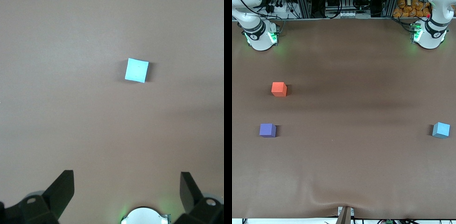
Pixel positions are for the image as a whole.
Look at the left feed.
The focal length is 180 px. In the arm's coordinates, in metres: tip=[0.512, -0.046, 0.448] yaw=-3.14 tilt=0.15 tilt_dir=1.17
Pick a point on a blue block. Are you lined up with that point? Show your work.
Blue block: at (137, 71)
Where the gripper would land: (143, 102)
Error right in the image ≈ -0.015 m
Error up in the image ≈ 0.101 m
Image right, in the arm's axes = (cos(yaw), sin(yaw)) = (cos(-3.14), sin(-3.14)) = (-1.000, -0.002)
Image up, in the arm's axes = (-sin(yaw), cos(yaw)) = (0.002, -1.000)
Move = error right · image right + error up · image up = -0.015 · (-1.000, -0.002) + 0.101 · (0.002, -1.000) = (0.015, -0.101) m
Goal = tip + move = (0.512, -0.046) + (0.015, -0.101) = (0.527, -0.147) m
Length of the move = √(0.015² + (-0.101)²) = 0.102 m
Lined up (within 0.02 m)? 0.102 ≥ 0.02, so no
